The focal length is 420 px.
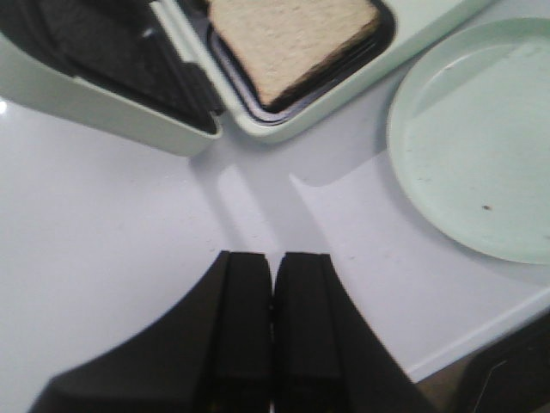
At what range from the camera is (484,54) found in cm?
34.3

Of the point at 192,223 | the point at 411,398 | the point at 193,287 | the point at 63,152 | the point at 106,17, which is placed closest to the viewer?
the point at 411,398

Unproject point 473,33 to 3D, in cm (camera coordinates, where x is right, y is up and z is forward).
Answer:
(15.6, 12.1, 33.7)

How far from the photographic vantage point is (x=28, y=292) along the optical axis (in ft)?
1.463

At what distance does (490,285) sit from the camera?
30.9 centimetres

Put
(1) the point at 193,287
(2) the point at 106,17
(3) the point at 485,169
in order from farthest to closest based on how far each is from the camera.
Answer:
(3) the point at 485,169 → (2) the point at 106,17 → (1) the point at 193,287

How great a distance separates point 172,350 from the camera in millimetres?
72

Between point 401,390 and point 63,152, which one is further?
point 63,152

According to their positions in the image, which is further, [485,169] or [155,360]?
[485,169]

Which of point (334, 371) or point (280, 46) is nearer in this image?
point (334, 371)

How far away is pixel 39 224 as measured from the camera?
0.464 m

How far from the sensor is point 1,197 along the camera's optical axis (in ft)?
1.618

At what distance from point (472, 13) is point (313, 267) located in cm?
30.5

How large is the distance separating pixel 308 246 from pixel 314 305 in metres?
0.271

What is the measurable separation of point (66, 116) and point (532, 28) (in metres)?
0.335

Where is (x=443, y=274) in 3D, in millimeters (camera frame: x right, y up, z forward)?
(127, -66, 320)

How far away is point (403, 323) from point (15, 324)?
0.390 m

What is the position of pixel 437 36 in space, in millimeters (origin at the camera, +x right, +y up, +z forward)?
(127, 118, 332)

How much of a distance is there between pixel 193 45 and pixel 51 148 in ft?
0.766

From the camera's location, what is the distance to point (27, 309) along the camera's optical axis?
44.2 cm

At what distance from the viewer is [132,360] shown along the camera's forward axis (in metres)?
0.069

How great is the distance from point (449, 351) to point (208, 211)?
231 millimetres

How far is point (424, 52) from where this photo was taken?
1.182 feet
